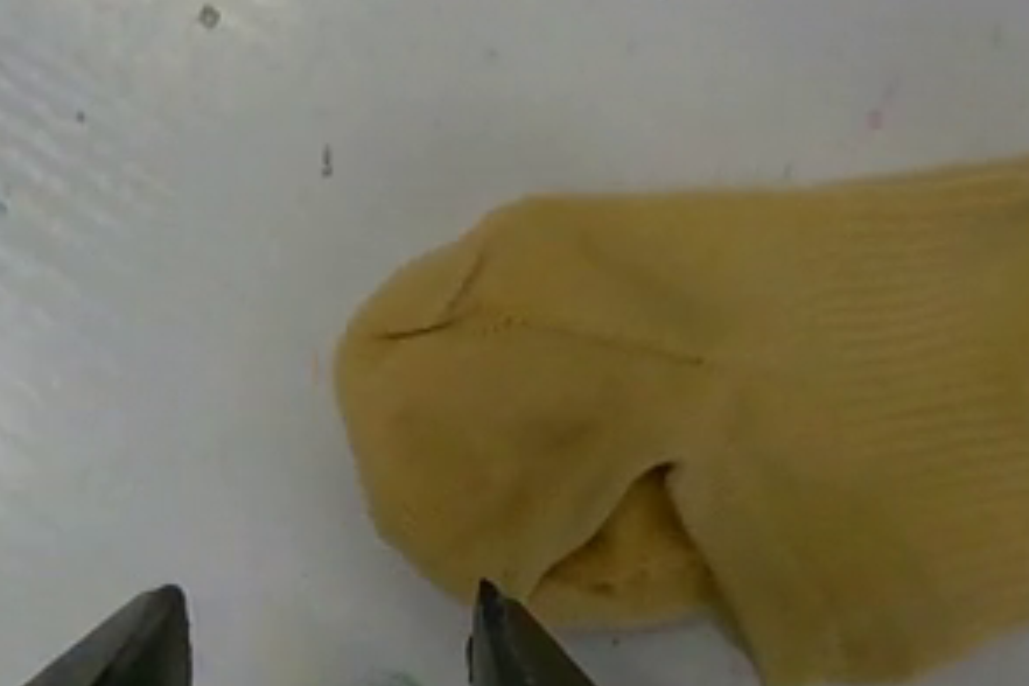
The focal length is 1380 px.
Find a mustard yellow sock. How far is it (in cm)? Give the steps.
Pixel: (887, 421)
Endpoints: (888, 177), (932, 662)
Span in the image = sqrt((932 - 888)^2 + (662 - 177)^2) = 487 px
Real span ≈ 7.2 cm
Depth = focal length * real span / span in the image = 1380 * 7.2 / 487 = 20.4 cm
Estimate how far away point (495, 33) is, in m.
0.195
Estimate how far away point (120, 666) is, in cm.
11.7
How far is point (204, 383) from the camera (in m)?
0.202
